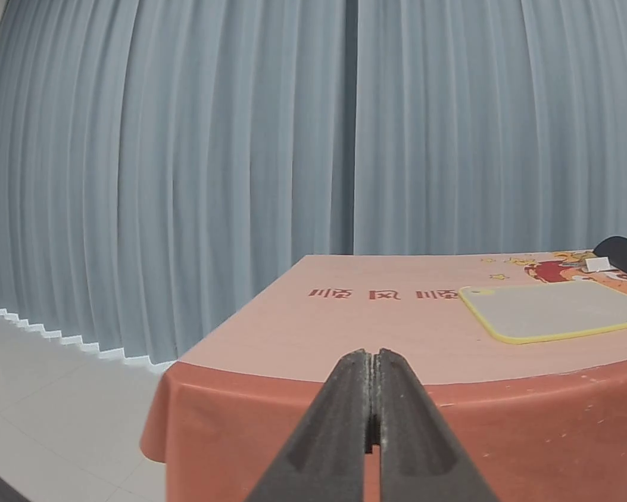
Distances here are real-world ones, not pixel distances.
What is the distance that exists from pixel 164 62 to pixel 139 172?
1.855 ft

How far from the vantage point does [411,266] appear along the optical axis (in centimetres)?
66.1

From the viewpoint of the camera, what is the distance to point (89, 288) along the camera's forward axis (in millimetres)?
1555

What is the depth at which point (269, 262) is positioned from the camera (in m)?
1.377

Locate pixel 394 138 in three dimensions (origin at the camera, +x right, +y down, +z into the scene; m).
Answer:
(0.329, -0.462, 1.195)

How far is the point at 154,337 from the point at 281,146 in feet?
3.735

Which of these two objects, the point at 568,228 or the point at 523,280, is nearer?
the point at 523,280

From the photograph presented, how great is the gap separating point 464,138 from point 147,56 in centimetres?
162.1

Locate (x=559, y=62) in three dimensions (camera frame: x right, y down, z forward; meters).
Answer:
(1.104, -0.824, 0.967)

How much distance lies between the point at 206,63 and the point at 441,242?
135.9 centimetres

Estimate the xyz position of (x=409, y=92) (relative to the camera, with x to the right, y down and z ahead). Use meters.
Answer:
(0.386, -0.647, 1.130)

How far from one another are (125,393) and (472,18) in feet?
7.579

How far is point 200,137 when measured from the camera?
4.470 feet

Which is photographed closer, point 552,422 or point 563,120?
point 552,422

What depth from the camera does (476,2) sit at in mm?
1006

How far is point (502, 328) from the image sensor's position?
1.027 ft

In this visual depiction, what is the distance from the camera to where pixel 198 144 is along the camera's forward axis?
1.374 meters

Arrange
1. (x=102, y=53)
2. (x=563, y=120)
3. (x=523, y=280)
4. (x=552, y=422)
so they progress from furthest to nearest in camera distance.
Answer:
(x=102, y=53) → (x=563, y=120) → (x=523, y=280) → (x=552, y=422)

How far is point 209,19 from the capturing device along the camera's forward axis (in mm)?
1267

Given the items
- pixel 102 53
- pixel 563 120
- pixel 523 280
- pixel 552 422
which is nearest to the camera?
pixel 552 422

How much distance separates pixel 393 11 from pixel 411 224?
0.968 meters

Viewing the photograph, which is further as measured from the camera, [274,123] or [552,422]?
[274,123]

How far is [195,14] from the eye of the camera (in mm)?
1277
